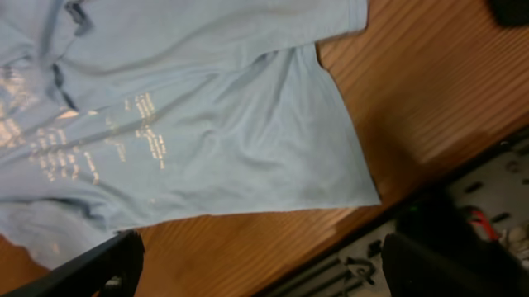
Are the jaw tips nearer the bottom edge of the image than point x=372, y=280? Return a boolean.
False
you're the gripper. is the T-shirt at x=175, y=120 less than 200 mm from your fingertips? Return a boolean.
False
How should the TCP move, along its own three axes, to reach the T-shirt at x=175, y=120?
Left by 111 mm; down by 38 mm; forward by 250 mm
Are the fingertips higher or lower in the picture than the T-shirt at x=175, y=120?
Lower
